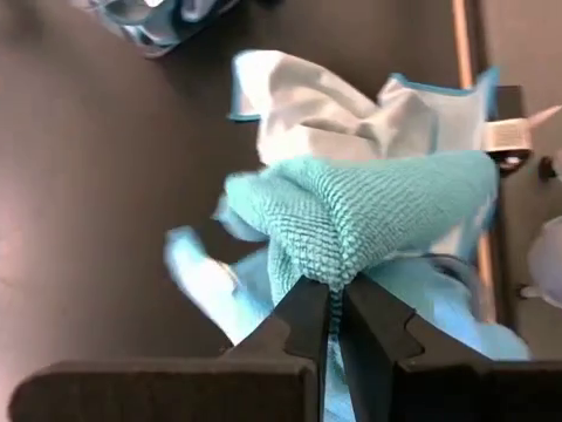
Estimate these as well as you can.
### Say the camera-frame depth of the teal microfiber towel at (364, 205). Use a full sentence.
Along the camera's viewing axis, the teal microfiber towel at (364, 205) is 9.7 centimetres out.

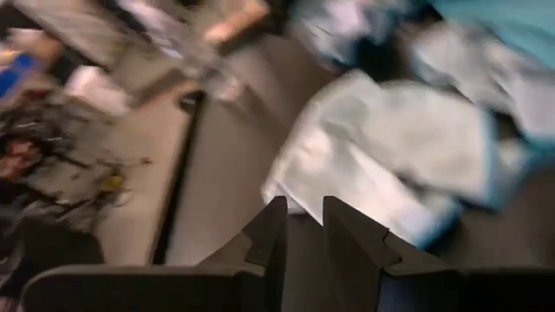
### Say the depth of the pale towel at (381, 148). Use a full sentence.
Along the camera's viewing axis, the pale towel at (381, 148) is 35.1 centimetres out.

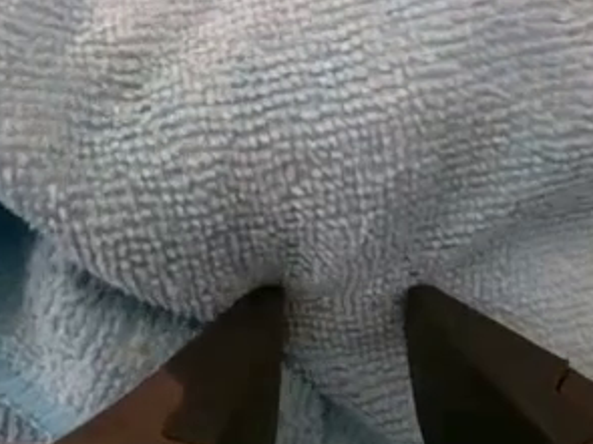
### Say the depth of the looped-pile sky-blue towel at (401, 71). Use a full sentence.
Along the camera's viewing axis, the looped-pile sky-blue towel at (401, 71) is 9.3 centimetres out.

